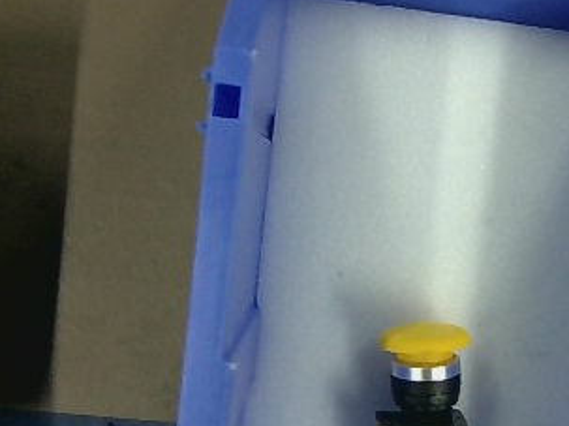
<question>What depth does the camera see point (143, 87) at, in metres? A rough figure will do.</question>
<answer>The camera sees point (143, 87) at a depth of 0.41 m.</answer>
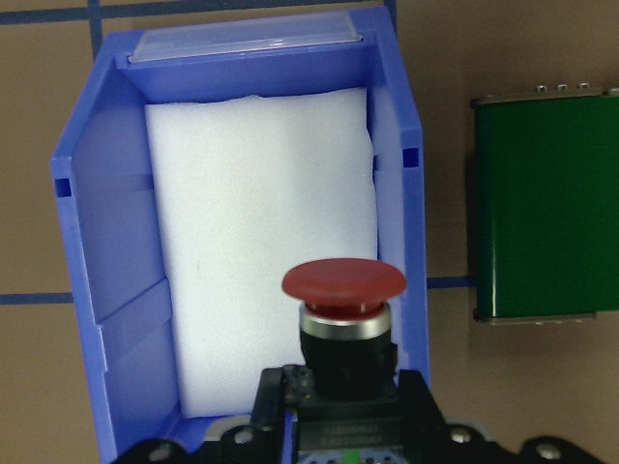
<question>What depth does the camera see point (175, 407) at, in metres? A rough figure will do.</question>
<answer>The camera sees point (175, 407) at a depth of 0.37 m.</answer>
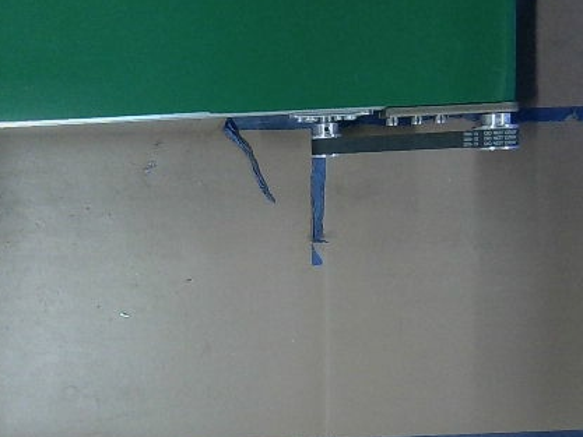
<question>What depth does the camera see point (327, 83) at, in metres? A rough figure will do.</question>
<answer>The camera sees point (327, 83) at a depth of 0.38 m.</answer>
